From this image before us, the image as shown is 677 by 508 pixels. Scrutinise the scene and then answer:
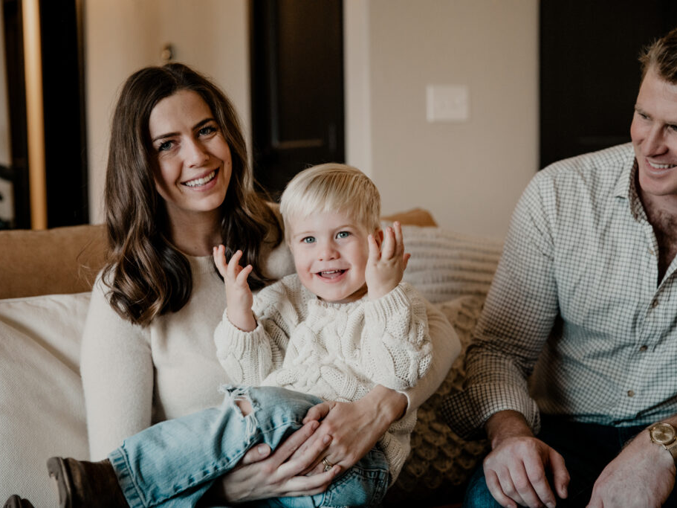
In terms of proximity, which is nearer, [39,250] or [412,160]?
[39,250]

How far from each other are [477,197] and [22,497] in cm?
222

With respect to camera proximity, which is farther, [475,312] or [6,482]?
[475,312]

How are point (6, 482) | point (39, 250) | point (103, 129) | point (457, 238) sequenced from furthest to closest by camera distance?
point (103, 129), point (457, 238), point (39, 250), point (6, 482)

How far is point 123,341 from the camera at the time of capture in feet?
4.87

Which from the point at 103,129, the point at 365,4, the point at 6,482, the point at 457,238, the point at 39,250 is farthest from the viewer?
the point at 103,129

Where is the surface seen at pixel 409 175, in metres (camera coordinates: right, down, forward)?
(0.29, -0.32, 2.98)

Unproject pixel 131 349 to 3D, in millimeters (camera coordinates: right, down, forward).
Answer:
(-426, 196, 1489)

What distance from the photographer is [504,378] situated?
1561mm

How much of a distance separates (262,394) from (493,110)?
2.15 m

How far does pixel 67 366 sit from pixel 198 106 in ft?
2.11

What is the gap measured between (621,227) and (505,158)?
63.7 inches

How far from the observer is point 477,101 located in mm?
3034

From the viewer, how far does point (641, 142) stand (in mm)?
1436

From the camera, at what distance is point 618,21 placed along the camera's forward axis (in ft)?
10.3

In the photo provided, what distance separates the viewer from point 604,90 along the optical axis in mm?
3185

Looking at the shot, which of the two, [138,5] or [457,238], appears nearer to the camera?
[457,238]

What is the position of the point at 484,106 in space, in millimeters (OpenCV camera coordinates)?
(612, -619, 3042)

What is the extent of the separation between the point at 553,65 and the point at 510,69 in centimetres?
20

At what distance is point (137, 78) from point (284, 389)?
73 centimetres

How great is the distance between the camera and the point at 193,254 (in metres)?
1.61

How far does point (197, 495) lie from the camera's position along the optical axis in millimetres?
1227

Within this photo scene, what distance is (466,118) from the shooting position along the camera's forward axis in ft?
9.97
